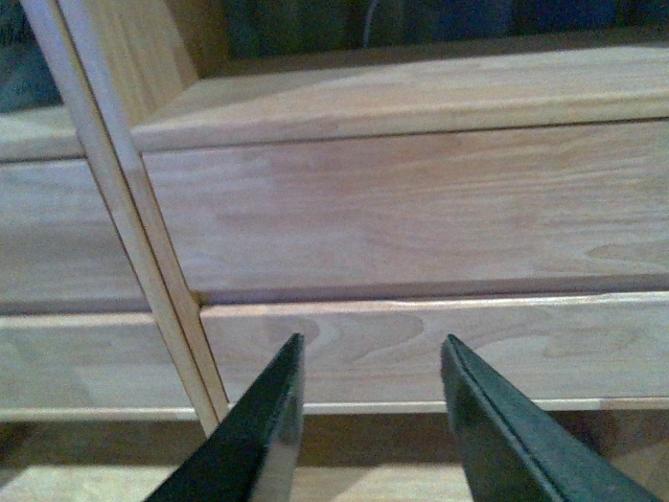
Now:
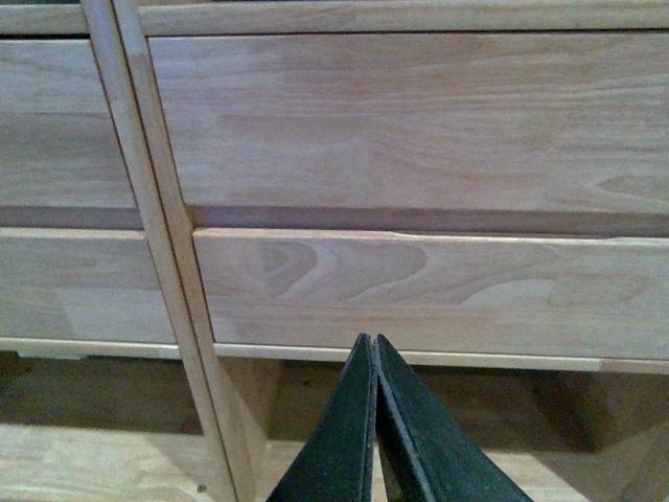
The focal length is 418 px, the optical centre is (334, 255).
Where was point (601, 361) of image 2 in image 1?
[600, 400]
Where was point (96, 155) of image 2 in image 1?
[102, 255]
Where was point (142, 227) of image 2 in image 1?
[151, 311]
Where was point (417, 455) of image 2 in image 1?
on the gripper
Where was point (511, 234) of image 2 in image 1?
[504, 297]
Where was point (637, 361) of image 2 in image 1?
[635, 399]
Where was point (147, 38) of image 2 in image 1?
[141, 155]
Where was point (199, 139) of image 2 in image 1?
[198, 237]
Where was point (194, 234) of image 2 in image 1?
[201, 315]
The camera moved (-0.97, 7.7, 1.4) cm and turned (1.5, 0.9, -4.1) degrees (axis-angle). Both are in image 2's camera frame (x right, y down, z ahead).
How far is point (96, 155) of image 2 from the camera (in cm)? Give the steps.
Match in image 1: (102, 255)
Lens distortion: small
Without the rotation = (102, 255) rotated by (-1.5, -0.9, 4.1) degrees = (94, 249)
Disparity in y = 249 − 155 = 94 px
Pixels from centre = 249 − 255 = -6 px
Depth = (focal length × move down − pixels from centre × move ahead) / disparity = (418 × 7.7 − (-6) × 1.4) / 94 = (3218.6 − (-8.4)) / 94 = 3227 / 94 = 34.3 cm
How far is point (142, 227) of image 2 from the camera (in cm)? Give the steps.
Match in image 1: (151, 311)
Lens distortion: small
Without the rotation = (151, 311) rotated by (-1.5, -0.9, 4.1) degrees = (138, 309)
Disparity in y = 309 − 227 = 82 px
Pixels from centre = 309 − 255 = 54 px
Depth = (focal length × move down − pixels from centre × move ahead) / disparity = (418 × 7.7 − 54 × 1.4) / 82 = (3218.6 − 75.6) / 82 = 3143 / 82 = 38.3 cm
